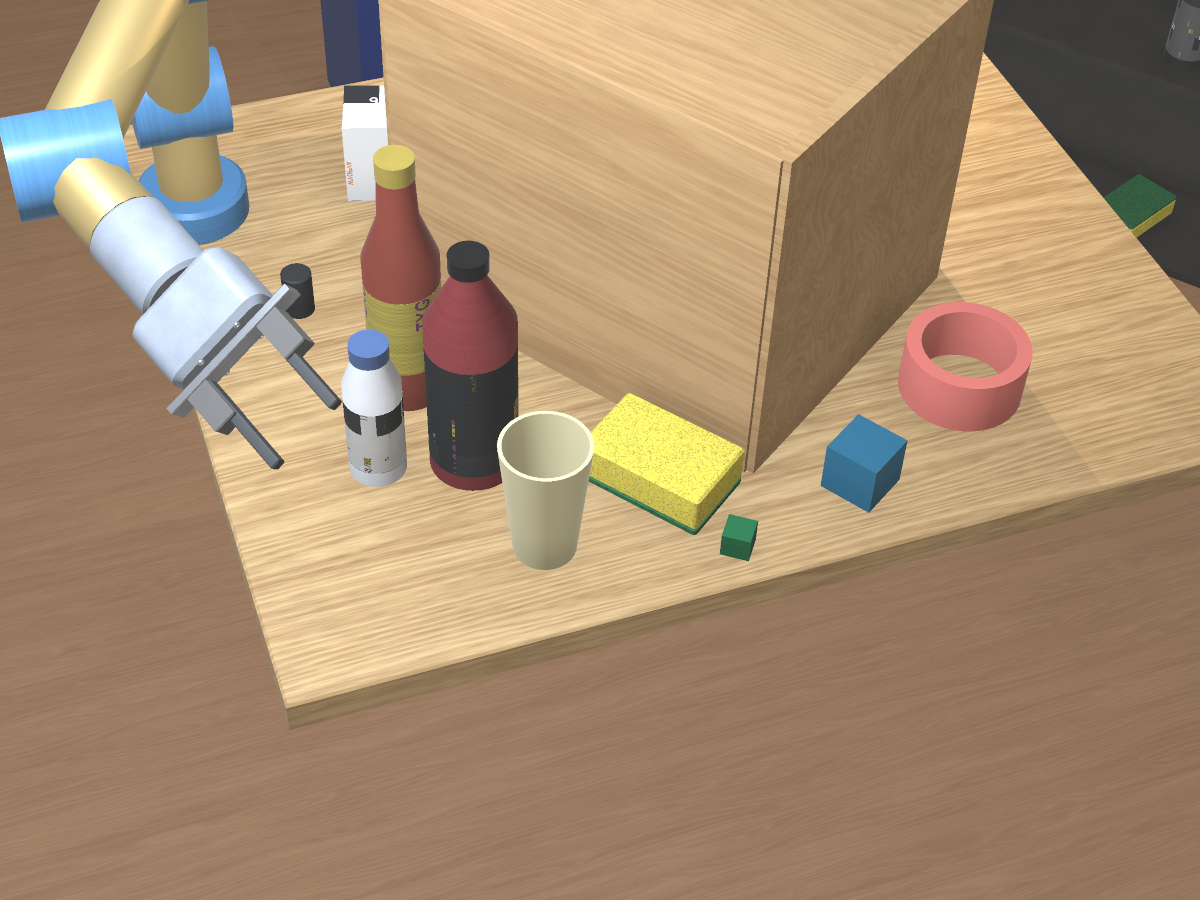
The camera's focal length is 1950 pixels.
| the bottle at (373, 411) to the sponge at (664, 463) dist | 0.22 m |
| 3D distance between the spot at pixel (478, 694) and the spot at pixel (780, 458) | 0.95 m |
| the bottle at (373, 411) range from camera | 1.44 m |
